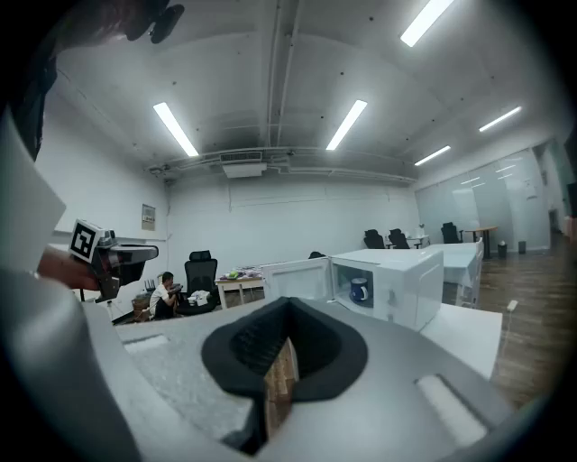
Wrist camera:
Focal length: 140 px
Point (x=279, y=234) and the cup at (x=358, y=290): which is further from the camera?
point (x=279, y=234)
Hey, which is nearer the camera, point (x=193, y=309) or point (x=355, y=220)?
It's point (x=193, y=309).
point (x=334, y=204) or point (x=316, y=126) nearer to camera
I'd say point (x=316, y=126).
Please compute the straight-line distance between the cup at (x=358, y=290) and point (x=334, y=204).
Straight line: 3.51 m.
